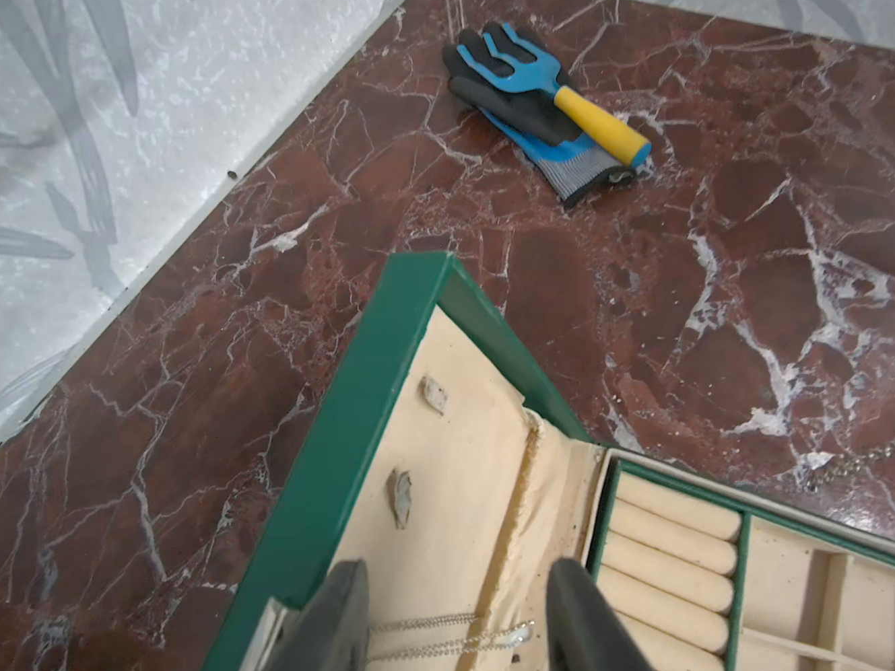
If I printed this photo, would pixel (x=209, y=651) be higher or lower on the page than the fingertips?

lower

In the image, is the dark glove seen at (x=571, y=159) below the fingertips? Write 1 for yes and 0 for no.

0

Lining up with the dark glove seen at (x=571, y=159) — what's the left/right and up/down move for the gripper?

right by 11.0 cm; up by 2.8 cm

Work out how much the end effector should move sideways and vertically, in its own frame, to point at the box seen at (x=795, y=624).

right by 17.1 cm; down by 13.9 cm

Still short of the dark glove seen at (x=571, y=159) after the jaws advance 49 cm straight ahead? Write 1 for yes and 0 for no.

0

